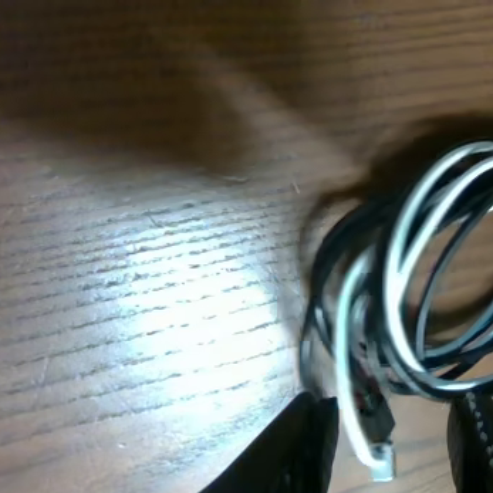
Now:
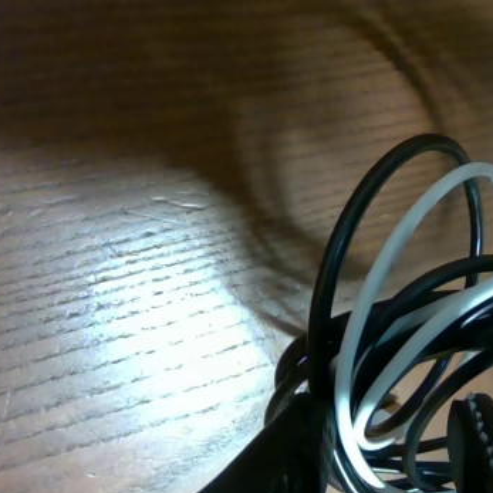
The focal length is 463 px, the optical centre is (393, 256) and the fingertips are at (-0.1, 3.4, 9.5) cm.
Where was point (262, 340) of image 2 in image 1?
[293, 319]
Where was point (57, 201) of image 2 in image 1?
[102, 167]
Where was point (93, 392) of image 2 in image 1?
[126, 363]
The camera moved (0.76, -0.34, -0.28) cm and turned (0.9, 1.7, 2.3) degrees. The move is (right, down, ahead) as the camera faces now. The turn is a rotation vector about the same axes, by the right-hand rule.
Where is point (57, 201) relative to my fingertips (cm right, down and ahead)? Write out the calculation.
Same point in image 1: (102, 167)
Lens distortion: small
Without the rotation = (102, 167) rotated by (-0.9, -1.7, -2.3) degrees = (80, 185)
Disparity in x = 80 - 57 = 23 px
Pixels from centre = 80 - 393 = -313 px
Depth = (focal length · move right - pixels from centre · move ahead) / disparity = (463 · 0.76 - (-313) · (-0.28)) / 23 = (351.88 - 87.64) / 23 = 264.24 / 23 = 11.5 cm
Right of the camera ≈ -8.5 cm
Down from the camera ≈ -1.4 cm
Offset = (right, down, depth) - fingertips = (-8.5, -1.4, 11.5) - (-0.1, 3.4, 9.5) = (-8.4, -4.8, 2.0) cm
Would closing now pinch that exact spot? no
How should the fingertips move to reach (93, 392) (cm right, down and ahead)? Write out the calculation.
Same point in image 1: (126, 363)
Lens distortion: small, but the shift is too small to rely on once the turn is undone
Depth by eye ≈ 13.6 cm
Right of the camera ≈ -9.0 cm
Down from the camera ≈ 4.1 cm
Offset = (right, down, depth) - fingertips = (-9.0, 4.1, 13.6) - (-0.1, 3.4, 9.5) = (-8.9, 0.7, 4.1) cm
Would closing now pinch that exact spot? no
